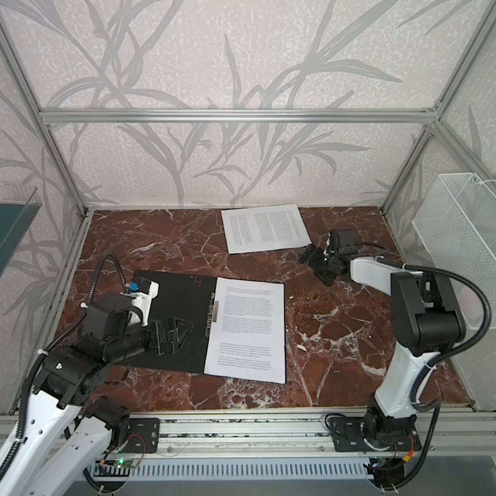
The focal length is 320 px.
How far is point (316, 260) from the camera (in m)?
0.936
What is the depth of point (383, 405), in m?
0.654
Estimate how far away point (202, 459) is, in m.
0.744
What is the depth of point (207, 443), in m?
0.749
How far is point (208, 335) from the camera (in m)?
0.907
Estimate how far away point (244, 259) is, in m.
1.094
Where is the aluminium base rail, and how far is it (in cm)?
(296, 434), 76.8 cm
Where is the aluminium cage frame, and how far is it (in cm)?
(138, 421), 77.0 cm
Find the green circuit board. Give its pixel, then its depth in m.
(122, 466), 0.715 m
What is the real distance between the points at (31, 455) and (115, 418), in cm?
24.6
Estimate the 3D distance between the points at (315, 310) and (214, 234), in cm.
43.4
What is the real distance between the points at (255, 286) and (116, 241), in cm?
52.1
